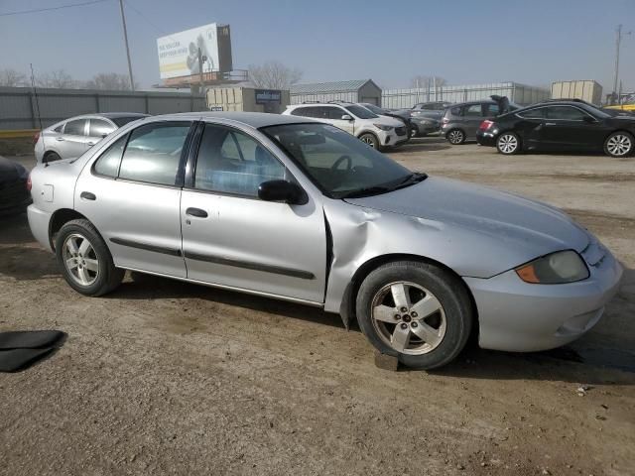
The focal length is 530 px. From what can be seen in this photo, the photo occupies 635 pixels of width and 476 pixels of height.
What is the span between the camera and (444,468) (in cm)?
245

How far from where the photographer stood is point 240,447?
2.61 m

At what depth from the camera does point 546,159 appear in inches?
540

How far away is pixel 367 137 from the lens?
1694 centimetres

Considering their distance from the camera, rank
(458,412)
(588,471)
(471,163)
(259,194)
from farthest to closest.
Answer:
1. (471,163)
2. (259,194)
3. (458,412)
4. (588,471)

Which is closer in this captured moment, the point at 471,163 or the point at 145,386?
the point at 145,386

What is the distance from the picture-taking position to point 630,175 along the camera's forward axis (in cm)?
1066

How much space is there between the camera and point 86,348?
368 centimetres

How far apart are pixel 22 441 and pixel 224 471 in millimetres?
1089

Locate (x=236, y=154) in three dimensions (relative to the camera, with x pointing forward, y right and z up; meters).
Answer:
(3.89, -0.59, 0.61)

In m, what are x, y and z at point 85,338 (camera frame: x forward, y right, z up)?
(3.83, -1.66, -0.72)

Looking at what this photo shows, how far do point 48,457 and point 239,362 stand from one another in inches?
47.8

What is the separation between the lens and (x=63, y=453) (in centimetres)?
259

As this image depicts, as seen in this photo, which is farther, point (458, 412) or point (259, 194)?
point (259, 194)

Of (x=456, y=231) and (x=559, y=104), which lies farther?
(x=559, y=104)

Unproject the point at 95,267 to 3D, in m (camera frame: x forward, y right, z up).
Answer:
(4.51, -1.88, -0.25)

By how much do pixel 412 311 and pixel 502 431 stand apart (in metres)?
0.82

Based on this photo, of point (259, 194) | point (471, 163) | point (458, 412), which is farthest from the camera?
point (471, 163)

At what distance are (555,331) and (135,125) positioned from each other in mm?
3518

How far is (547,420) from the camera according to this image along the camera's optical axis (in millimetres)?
2779

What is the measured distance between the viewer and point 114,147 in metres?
4.46

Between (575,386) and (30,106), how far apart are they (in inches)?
1177

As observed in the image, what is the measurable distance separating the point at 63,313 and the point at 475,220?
3.26 meters
